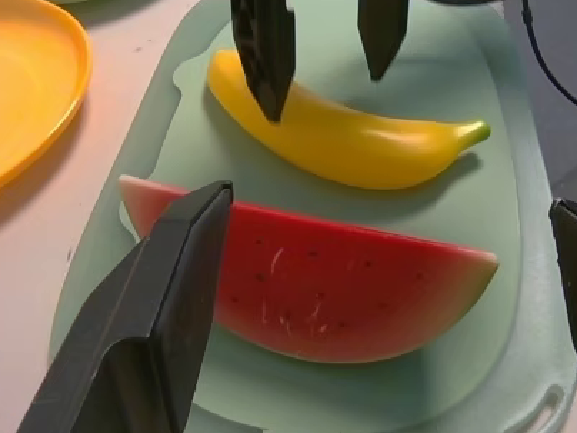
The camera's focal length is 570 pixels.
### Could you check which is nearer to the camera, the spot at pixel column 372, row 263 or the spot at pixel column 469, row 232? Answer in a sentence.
From the camera's viewpoint, the closer of the spot at pixel column 372, row 263 and the spot at pixel column 469, row 232 is the spot at pixel column 372, row 263.

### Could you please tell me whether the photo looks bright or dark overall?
Fairly bright and evenly lit.

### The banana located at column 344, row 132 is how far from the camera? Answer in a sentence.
From where the picture was taken, the banana located at column 344, row 132 is about 0.237 meters away.

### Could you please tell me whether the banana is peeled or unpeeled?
The banana is unpeeled.

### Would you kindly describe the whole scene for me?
A toy-like watermelon slice and a banana lie on a pale green tray or board, with part of an orange-yellow plate at the left. Dark gripper fingers reach into view from the top and sides.

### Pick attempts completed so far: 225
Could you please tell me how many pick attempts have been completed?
So far, 225 pick attempts have been completed.

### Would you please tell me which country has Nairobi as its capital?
Nairobi is the capital of Kenya.

